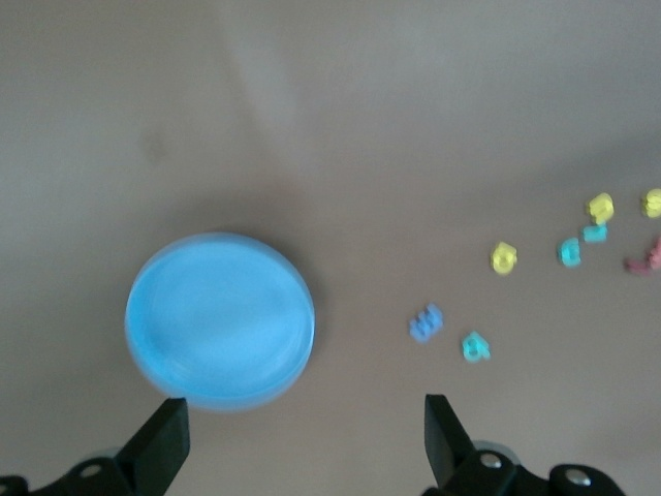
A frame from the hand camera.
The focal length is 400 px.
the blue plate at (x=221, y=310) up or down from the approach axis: down
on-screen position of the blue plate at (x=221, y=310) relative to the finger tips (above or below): above
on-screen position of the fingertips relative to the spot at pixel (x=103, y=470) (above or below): above
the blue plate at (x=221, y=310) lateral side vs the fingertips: left
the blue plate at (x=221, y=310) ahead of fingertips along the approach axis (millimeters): 273
